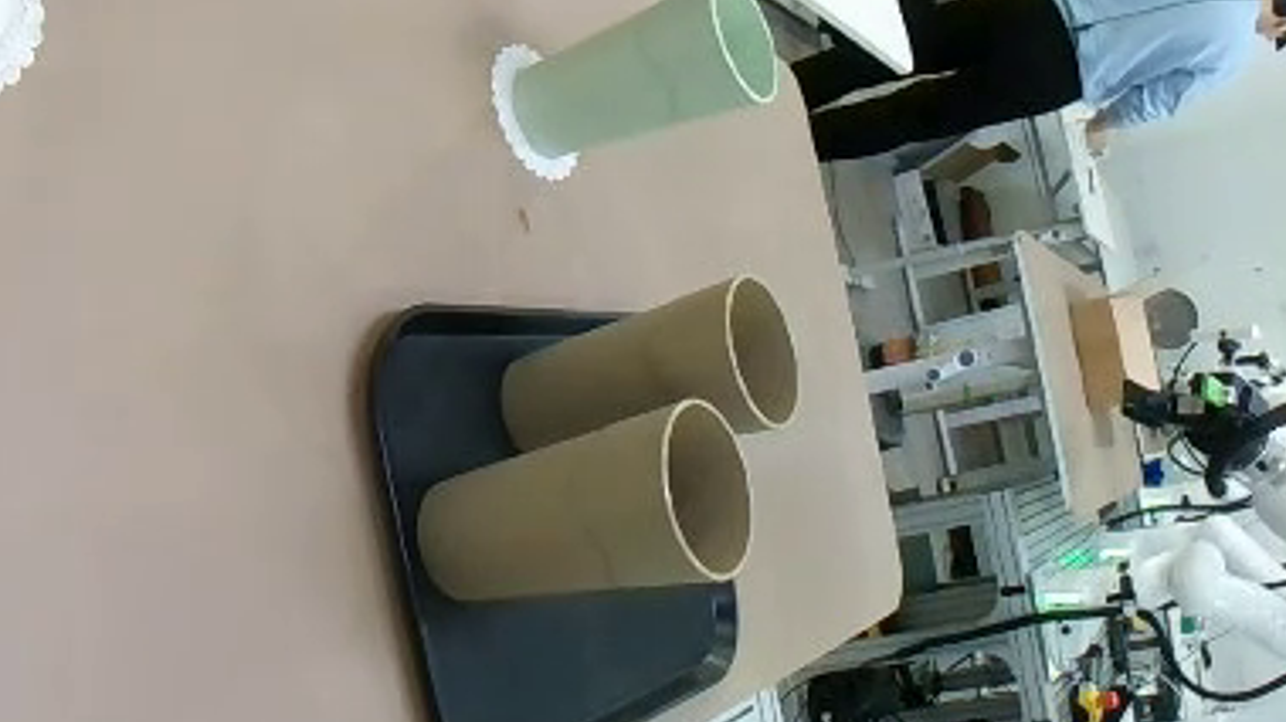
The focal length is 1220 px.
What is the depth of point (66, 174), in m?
0.438
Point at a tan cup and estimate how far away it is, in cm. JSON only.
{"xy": [632, 503], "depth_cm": 54.9}
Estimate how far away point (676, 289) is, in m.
0.931
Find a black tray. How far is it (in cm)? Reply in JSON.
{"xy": [534, 679], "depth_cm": 68.1}
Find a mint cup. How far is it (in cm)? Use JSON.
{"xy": [693, 59], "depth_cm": 69.3}
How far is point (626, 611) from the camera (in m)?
0.784
